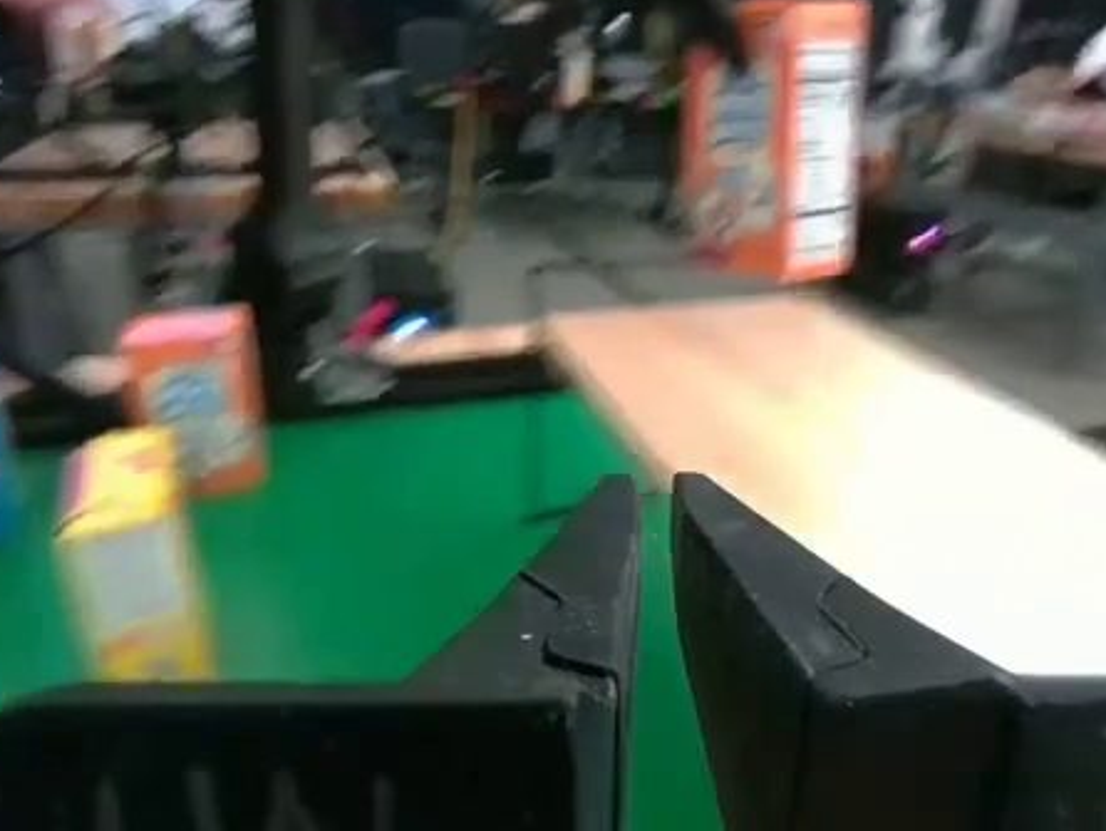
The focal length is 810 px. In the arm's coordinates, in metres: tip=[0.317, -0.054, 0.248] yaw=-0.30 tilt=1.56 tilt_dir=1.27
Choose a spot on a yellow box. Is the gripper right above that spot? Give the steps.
Yellow box: pixel (127, 559)
Going straight down, the gripper lands: below the picture
Error right in the picture ≈ -0.204 m
Error up in the picture ≈ 0.195 m
Picture right, in the arm's axes = (cos(yaw), sin(yaw)) = (cos(-0.30), sin(-0.30)) = (0.955, -0.296)
Picture up, in the arm's axes = (-sin(yaw), cos(yaw)) = (0.296, 0.955)
Move = error right * picture right + error up * picture up = -0.204 * (0.955, -0.296) + 0.195 * (0.296, 0.955) = (-0.137, 0.247) m
Target = tip + move = (0.317, -0.054) + (-0.137, 0.247) = (0.180, 0.193) m
Length of the move = sqrt((-0.137)^2 + 0.247^2) = 0.282 m
Lined up (within 0.02 m)? 0.282 >= 0.02, so no
